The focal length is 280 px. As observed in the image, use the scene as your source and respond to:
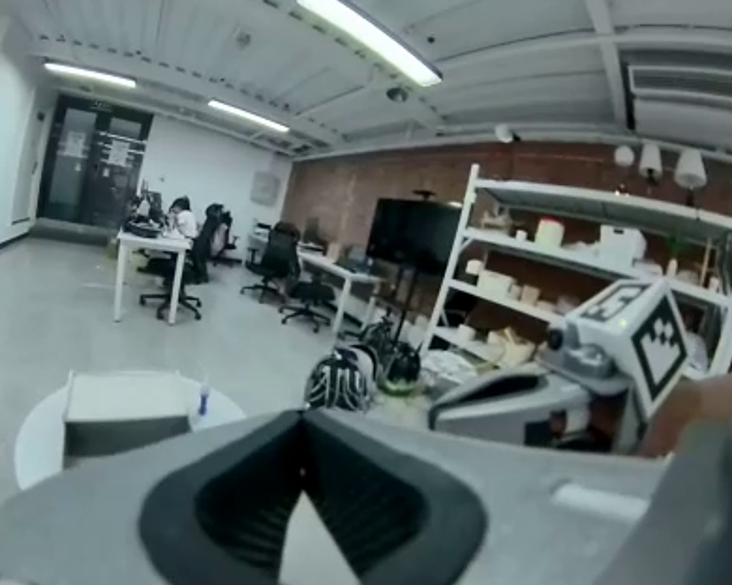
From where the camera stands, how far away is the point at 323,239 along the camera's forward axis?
4693 mm

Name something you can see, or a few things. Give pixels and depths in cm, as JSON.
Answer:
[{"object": "box", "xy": [126, 417], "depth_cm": 39.5}]

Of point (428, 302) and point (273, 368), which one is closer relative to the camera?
point (273, 368)

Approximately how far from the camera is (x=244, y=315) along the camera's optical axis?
3.01m

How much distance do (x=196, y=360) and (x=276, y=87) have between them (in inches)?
138.39

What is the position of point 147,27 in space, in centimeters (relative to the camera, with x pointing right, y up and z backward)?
(-203.1, 274.8, -157.5)

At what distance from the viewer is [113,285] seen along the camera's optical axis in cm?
231.8

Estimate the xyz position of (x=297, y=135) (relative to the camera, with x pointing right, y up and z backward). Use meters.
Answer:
(-1.103, 2.778, -4.439)

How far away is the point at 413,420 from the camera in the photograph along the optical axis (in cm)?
221.8

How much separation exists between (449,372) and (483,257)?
130.0 centimetres

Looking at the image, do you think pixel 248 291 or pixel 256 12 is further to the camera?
pixel 248 291

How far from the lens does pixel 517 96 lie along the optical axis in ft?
7.68

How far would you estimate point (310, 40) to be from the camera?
6.326 ft

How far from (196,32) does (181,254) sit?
2.35 m

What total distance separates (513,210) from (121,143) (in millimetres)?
5847

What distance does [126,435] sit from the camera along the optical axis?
0.40 metres

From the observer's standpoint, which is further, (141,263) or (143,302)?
(141,263)

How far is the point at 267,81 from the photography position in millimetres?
2911
